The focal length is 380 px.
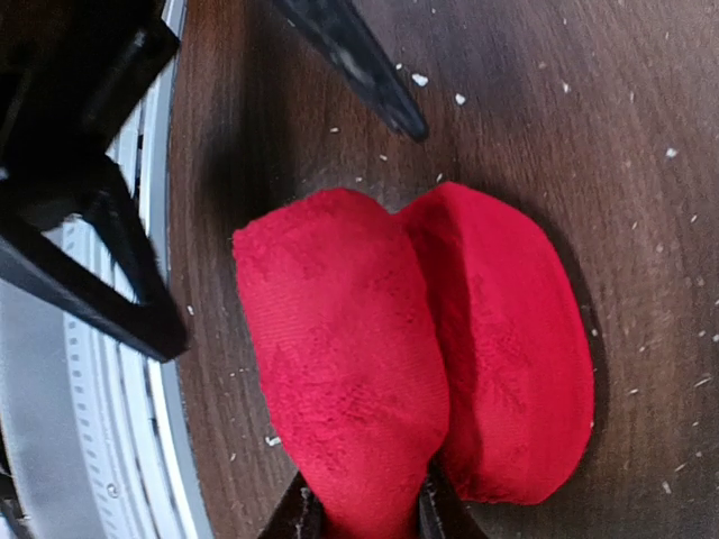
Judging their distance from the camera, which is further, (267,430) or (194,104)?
(194,104)

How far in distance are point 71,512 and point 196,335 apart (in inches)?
11.29

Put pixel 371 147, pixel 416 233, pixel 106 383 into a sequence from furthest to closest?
1. pixel 106 383
2. pixel 371 147
3. pixel 416 233

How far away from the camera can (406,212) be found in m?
0.092

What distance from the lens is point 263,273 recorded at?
7.0 cm

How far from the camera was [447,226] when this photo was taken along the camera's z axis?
83 millimetres

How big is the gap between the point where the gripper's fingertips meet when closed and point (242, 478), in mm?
72

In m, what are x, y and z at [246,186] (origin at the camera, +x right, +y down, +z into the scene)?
(-0.044, -0.030, 0.137)

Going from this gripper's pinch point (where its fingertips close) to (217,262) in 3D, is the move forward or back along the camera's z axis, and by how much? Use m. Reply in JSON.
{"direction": "forward", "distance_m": 0.050}

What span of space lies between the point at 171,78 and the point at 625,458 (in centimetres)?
25.3

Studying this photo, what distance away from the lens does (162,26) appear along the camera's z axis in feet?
0.291

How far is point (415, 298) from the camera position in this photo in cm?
7.1

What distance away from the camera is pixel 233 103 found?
14.5 centimetres

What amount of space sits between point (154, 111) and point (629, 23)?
21.6 centimetres

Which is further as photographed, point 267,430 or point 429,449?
point 267,430

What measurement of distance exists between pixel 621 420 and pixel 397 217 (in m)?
0.080

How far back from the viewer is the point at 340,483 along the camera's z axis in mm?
63

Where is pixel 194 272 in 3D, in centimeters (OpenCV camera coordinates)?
(-7.0, 0.2, 14.8)

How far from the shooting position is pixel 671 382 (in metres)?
0.072

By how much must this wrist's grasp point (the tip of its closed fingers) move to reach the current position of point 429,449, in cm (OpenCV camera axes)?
(1.1, -1.9, -2.4)

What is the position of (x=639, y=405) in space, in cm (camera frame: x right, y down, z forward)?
(7.0, 3.6, 7.6)

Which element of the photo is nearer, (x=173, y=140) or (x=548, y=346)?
(x=548, y=346)

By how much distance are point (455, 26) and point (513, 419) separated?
114 millimetres

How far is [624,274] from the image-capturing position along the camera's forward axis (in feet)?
0.264

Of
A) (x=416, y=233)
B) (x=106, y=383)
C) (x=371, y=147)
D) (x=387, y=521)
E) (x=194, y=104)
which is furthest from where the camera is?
(x=106, y=383)

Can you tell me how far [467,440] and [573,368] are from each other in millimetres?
28

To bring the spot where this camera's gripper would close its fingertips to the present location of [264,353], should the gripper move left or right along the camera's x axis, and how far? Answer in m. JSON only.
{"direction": "left", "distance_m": 0.021}
